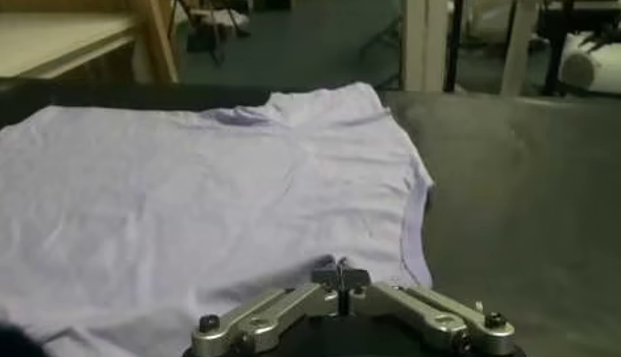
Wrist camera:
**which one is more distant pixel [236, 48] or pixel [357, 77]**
pixel [236, 48]

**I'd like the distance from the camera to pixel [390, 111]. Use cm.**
56.2 centimetres

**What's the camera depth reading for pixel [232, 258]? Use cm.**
35.3 centimetres

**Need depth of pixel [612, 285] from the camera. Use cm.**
31.1 centimetres

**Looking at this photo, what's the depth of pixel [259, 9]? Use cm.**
496.1 centimetres

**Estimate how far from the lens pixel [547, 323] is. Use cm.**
28.9 centimetres

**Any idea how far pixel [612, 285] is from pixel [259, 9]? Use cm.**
513.1 centimetres

